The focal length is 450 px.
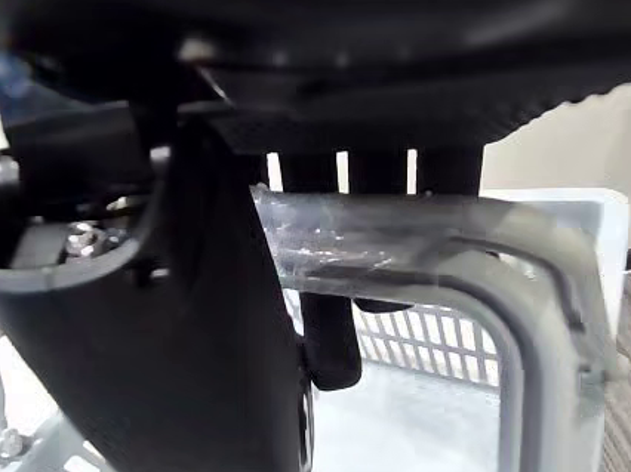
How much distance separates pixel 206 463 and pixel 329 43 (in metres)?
0.060

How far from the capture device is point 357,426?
41.4 centimetres

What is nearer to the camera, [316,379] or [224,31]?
[224,31]

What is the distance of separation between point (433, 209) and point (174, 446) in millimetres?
54

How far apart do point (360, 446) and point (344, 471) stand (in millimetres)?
26

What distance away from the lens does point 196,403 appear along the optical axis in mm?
59

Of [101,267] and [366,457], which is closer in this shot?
[101,267]

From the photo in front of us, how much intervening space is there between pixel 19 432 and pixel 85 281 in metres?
0.285

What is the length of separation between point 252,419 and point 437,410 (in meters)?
0.388

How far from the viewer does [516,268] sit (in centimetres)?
7.3

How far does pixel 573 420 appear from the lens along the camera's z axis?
3.15 inches

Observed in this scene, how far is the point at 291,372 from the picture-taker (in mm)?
74

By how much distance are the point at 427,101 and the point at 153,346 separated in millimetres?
46

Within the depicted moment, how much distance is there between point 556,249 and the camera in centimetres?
7.5

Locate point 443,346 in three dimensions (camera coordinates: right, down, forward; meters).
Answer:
(0.118, 0.102, 0.405)

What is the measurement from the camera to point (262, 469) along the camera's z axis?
7.1 cm

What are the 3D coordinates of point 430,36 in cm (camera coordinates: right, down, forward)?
(1.2, -2.1, 4.9)

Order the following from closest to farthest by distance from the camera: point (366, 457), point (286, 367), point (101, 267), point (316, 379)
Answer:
1. point (101, 267)
2. point (286, 367)
3. point (316, 379)
4. point (366, 457)

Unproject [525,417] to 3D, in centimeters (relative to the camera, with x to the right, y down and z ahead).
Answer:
(3.8, 3.3, 8.0)

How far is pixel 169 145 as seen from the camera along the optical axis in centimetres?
5.4

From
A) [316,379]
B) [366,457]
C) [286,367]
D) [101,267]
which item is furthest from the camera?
[366,457]

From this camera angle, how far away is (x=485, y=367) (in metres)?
0.399

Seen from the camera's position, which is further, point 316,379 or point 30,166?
point 316,379
